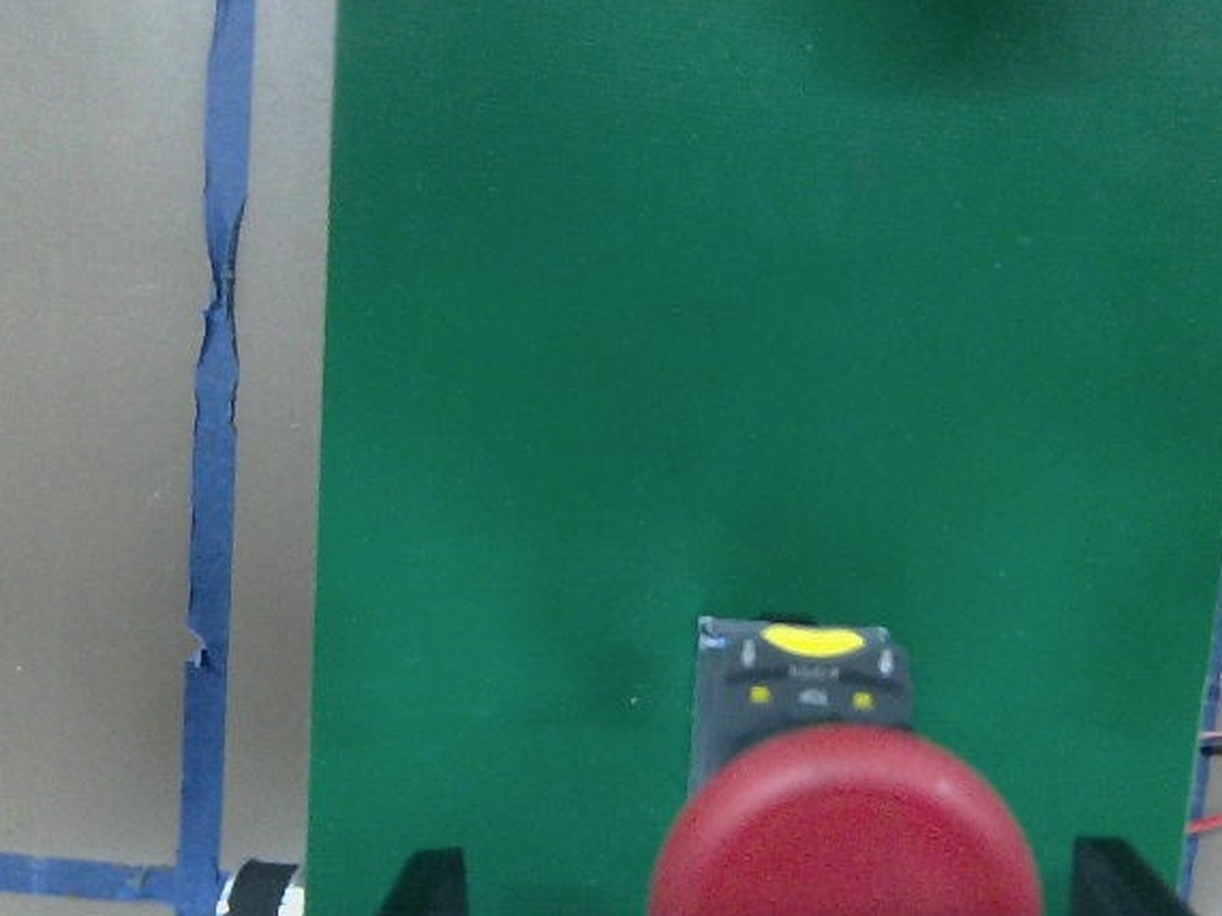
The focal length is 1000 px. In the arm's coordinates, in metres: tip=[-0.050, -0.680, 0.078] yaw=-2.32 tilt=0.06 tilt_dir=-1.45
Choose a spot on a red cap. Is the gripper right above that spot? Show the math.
Red cap: at (846, 876)
Going straight down, the gripper lands at: (762, 865)
Gap right in the picture ≈ 0.008 m
Gap up in the picture ≈ 0.009 m
Picture right, in the arm's axes = (cos(yaw), sin(yaw)) = (cos(-2.32), sin(-2.32)) = (-0.681, -0.732)
Picture up, in the arm's axes = (-sin(yaw), cos(yaw)) = (0.732, -0.681)
Move = gap right × picture right + gap up × picture up = 0.008 × (-0.681, -0.732) + 0.009 × (0.732, -0.681) = (0.001, -0.012) m
Goal = tip + move = (-0.050, -0.680) + (0.001, -0.012) = (-0.049, -0.692) m
Distance to move = √(0.001² + (-0.012)²) = 0.012 m
Lined up (within 0.02 m)? 0.012 < 0.02, so yes
